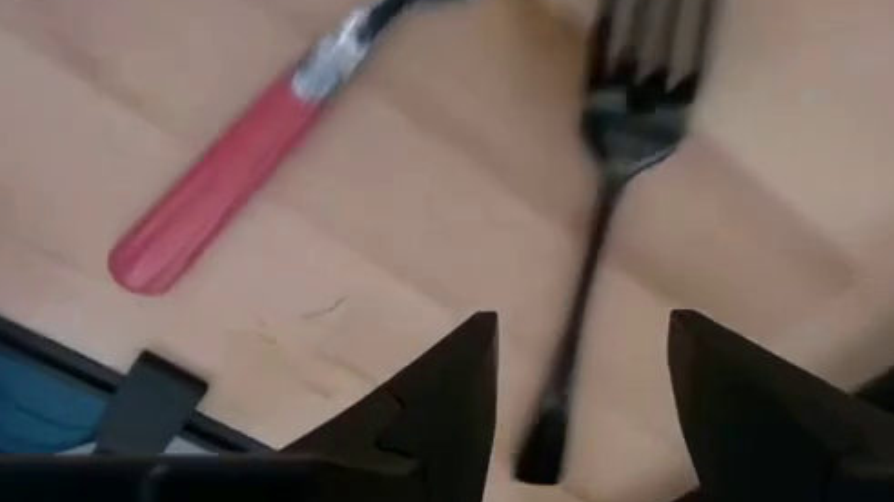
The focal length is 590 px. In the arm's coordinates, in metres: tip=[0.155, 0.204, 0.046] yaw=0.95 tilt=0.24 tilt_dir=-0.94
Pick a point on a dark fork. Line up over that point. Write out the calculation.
Dark fork: pixel (607, 173)
Where the gripper would land: (591, 190)
Gap right in the picture ≈ 0.003 m
Gap up in the picture ≈ 0.007 m
Picture right, in the arm's axes = (cos(yaw), sin(yaw)) = (cos(0.95), sin(0.95)) = (0.582, 0.813)
Picture up, in the arm's axes = (-sin(yaw), cos(yaw)) = (-0.813, 0.582)
Move = gap right × picture right + gap up × picture up = 0.003 × (0.582, 0.813) + 0.007 × (-0.813, 0.582) = (-0.004, 0.007) m
Target = tip + move = (0.155, 0.204) + (-0.004, 0.007) = (0.151, 0.211) m
Distance to move = √((-0.004)² + 0.007²) = 0.008 m
Lined up to begin with (within 0.02 m)? 0.008 < 0.02, so yes
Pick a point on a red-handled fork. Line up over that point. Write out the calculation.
Red-handled fork: pixel (294, 117)
Where the gripper would land: (591, 190)
Gap right in the picture ≈ -0.075 m
Gap up in the picture ≈ 0.019 m
Picture right, in the arm's axes = (cos(yaw), sin(yaw)) = (cos(0.95), sin(0.95)) = (0.582, 0.813)
Picture up, in the arm's axes = (-sin(yaw), cos(yaw)) = (-0.813, 0.582)
Move = gap right × picture right + gap up × picture up = -0.075 × (0.582, 0.813) + 0.019 × (-0.813, 0.582) = (-0.059, -0.050) m
Target = tip + move = (0.155, 0.204) + (-0.059, -0.050) = (0.096, 0.154) m
Distance to move = √((-0.059)² + (-0.050)²) = 0.077 m
Lined up to begin with (within 0.02 m)? 0.077 ≥ 0.02, so no
